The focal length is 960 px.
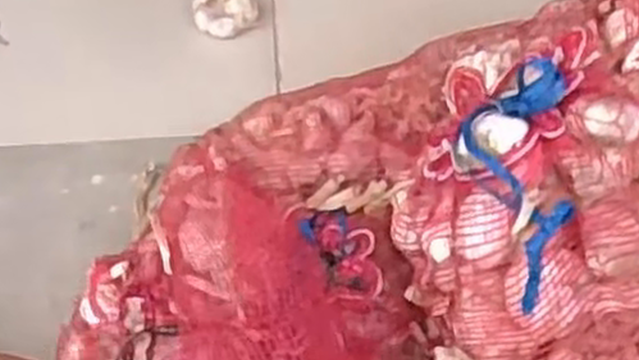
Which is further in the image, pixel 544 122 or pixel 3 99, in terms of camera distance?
pixel 3 99

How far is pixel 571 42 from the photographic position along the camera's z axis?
2.037 ft

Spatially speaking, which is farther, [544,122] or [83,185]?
[83,185]

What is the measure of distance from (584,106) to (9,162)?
52.2cm

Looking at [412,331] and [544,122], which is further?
[412,331]

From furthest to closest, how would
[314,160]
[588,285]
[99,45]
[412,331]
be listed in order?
[99,45], [314,160], [412,331], [588,285]

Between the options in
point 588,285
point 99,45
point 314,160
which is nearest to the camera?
point 588,285

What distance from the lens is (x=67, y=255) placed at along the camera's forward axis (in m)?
0.826

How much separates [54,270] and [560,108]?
17.77 inches

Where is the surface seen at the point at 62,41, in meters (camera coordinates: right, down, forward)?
(-0.251, -0.134, 0.943)

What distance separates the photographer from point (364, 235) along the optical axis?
67.5cm

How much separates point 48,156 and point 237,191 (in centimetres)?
25.8

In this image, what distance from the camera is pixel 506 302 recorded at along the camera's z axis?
59.3 cm

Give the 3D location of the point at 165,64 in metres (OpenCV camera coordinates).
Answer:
(-0.147, -0.110, 0.924)

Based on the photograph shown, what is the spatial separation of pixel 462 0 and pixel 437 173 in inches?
14.85

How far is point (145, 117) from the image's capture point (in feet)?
2.923

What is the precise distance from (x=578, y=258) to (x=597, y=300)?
28 millimetres

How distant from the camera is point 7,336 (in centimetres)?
78.6

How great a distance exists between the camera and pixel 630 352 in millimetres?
576

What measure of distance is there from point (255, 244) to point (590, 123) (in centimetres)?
25.1

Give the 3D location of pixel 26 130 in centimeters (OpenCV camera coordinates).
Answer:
(-26.9, -4.5, 88.3)

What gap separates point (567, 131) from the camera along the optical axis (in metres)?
0.595

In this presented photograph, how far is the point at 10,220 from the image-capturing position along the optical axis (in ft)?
2.768
